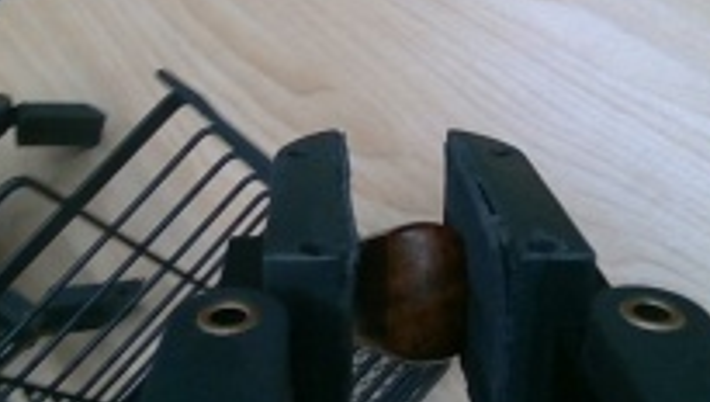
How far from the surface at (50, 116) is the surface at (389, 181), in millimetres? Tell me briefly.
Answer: It's about 164 mm.
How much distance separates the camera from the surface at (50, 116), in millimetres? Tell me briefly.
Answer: Estimated at 347 mm.
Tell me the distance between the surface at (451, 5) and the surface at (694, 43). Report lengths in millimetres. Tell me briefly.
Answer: roughly 103 mm
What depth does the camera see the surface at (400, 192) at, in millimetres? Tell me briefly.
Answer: The camera is 311 mm from the surface at (400, 192).
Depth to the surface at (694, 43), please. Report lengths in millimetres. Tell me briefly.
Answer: Approximately 297 mm.
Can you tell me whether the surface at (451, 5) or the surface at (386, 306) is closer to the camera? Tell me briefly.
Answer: the surface at (386, 306)
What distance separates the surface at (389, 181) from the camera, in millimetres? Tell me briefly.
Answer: Approximately 314 mm.
